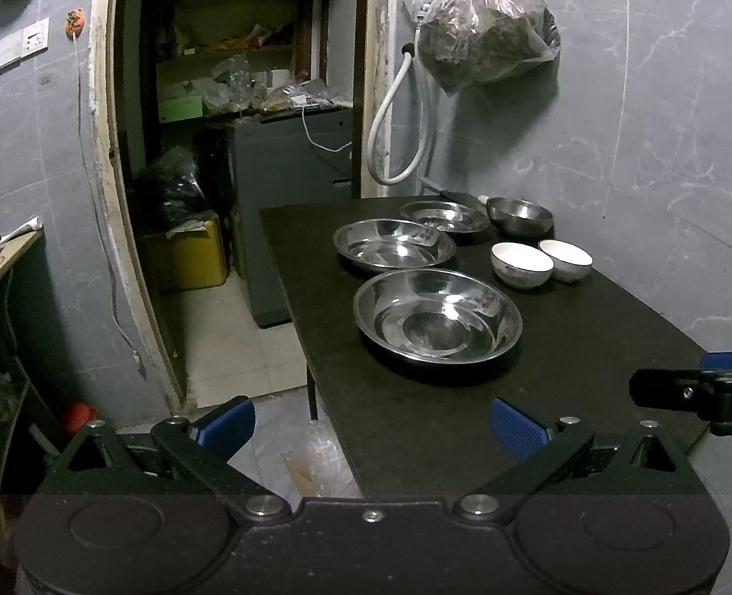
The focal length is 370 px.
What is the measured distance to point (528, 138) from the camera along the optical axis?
2.004ft

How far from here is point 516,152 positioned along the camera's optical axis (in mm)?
650

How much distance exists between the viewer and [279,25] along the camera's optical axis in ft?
5.266

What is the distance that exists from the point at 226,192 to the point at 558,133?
136.7 cm

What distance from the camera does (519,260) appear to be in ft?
1.570

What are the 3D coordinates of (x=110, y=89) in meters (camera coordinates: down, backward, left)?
(-0.520, -0.632, 0.638)

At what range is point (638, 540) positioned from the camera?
0.035m

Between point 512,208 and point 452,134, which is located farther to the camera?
point 452,134

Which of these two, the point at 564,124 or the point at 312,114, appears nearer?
the point at 564,124

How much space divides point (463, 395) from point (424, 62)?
24.70 inches

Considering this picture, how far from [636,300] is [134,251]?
3.748 ft

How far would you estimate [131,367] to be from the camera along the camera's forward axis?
3.199ft

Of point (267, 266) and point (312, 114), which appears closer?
point (312, 114)

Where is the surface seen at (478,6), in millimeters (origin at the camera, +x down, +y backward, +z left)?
(-505, -459, -188)

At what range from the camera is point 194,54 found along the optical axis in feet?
4.948

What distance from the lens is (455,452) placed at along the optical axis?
244 mm

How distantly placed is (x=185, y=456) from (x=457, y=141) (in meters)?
0.900

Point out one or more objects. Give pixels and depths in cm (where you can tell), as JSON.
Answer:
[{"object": "hanging plastic bag", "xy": [486, 37], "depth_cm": 47.5}, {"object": "steel bowl", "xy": [519, 215]}, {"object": "grey cabinet", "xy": [290, 168], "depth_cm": 125.4}, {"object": "white hose", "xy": [397, 135], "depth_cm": 95.0}]
